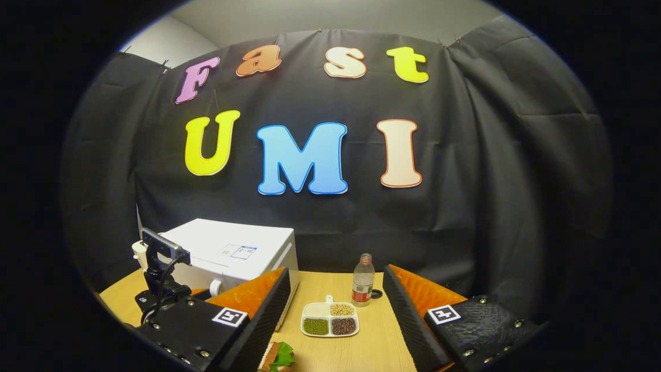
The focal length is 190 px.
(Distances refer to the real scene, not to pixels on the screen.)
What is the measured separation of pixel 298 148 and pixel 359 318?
65.9 centimetres

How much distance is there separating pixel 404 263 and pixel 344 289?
11.44 inches

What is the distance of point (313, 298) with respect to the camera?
48.1cm

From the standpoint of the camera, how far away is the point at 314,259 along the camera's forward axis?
0.686m

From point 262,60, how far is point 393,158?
76.6 cm

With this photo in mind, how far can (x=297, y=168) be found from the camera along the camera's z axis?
66.7 cm

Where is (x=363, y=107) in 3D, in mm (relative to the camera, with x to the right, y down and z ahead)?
(123, -337, 643)

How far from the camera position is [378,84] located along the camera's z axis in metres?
0.632

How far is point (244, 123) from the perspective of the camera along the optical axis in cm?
64.8

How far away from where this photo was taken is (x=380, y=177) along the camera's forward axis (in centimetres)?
65.7

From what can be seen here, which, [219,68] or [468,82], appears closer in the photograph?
[468,82]

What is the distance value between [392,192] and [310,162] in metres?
0.323

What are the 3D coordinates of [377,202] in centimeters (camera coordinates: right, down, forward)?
(17.3, 6.7, 66.1)

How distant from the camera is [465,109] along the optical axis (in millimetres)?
573

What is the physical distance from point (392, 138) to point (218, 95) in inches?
31.07

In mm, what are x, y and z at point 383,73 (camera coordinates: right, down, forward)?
(221, -543, 626)

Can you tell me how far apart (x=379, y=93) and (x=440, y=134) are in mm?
309

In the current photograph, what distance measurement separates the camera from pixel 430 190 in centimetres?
63.9

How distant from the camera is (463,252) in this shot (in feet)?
1.953
